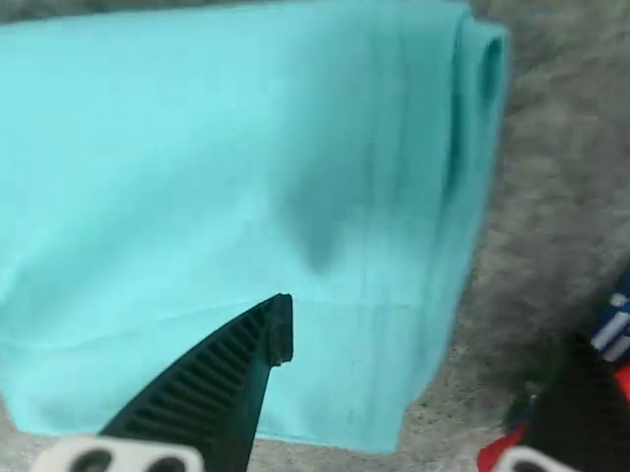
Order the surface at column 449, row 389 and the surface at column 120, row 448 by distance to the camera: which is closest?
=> The surface at column 120, row 448.
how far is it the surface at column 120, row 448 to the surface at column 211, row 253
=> Around 88 mm.
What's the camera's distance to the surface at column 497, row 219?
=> Around 154 mm.
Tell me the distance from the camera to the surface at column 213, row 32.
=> Around 121 mm.
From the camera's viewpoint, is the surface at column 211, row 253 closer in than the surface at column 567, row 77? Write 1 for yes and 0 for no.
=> 0
